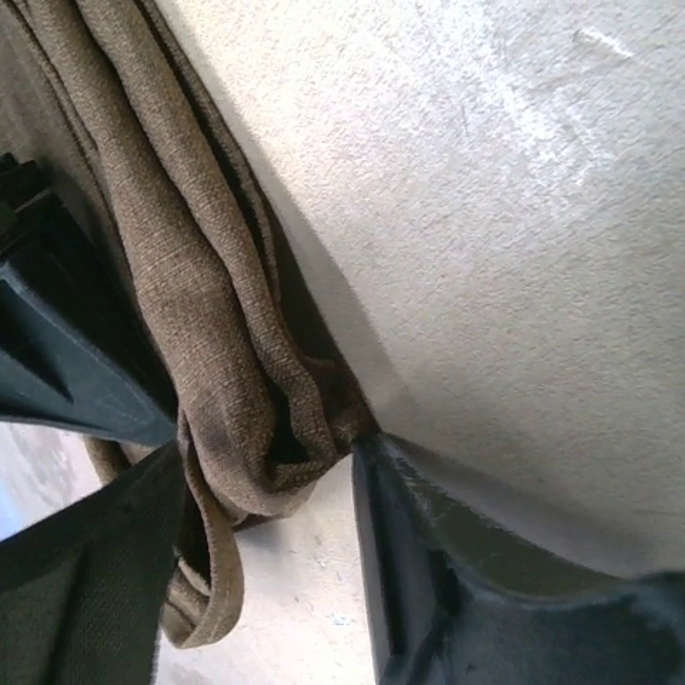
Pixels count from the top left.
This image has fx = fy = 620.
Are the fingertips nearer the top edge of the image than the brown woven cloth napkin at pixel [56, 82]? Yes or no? no
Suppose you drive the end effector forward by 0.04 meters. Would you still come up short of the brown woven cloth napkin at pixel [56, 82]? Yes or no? yes
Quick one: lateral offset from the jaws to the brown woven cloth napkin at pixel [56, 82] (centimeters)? left 5.9 centimeters
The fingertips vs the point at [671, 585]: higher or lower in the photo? higher
